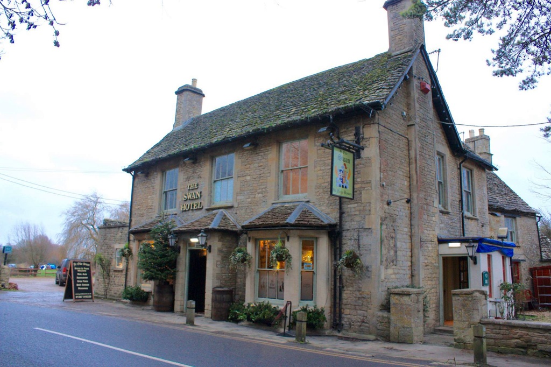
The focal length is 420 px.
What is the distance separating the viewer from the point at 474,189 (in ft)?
56.7

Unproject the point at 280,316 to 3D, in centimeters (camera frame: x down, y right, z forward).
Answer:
(368, 13, 1165)

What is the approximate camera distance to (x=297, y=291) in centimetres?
1209

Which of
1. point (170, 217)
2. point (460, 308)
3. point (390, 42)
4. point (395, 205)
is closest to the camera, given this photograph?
point (460, 308)

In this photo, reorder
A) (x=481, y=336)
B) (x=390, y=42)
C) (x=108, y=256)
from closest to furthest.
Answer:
1. (x=481, y=336)
2. (x=390, y=42)
3. (x=108, y=256)

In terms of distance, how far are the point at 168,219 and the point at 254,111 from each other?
5.98 meters

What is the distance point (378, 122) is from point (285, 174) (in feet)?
11.9

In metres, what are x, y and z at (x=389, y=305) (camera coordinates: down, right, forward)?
(3.26, 3.06, 11.27)

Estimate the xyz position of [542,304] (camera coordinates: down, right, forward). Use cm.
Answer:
(597, 1318, 2086)

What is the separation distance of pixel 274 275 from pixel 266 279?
1.11ft

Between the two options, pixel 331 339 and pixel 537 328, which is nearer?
pixel 537 328

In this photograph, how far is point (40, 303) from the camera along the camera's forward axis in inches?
671

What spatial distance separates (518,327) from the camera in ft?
28.3

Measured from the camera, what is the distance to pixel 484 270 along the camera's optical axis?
12.8m

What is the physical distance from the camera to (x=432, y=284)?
1340 cm

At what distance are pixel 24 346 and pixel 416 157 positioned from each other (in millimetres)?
11486

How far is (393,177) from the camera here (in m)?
12.6

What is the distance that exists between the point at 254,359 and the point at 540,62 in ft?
29.4

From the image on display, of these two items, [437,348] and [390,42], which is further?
[390,42]

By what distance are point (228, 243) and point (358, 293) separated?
514cm

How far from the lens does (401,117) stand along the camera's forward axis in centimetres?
1357

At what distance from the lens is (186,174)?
18.0 m
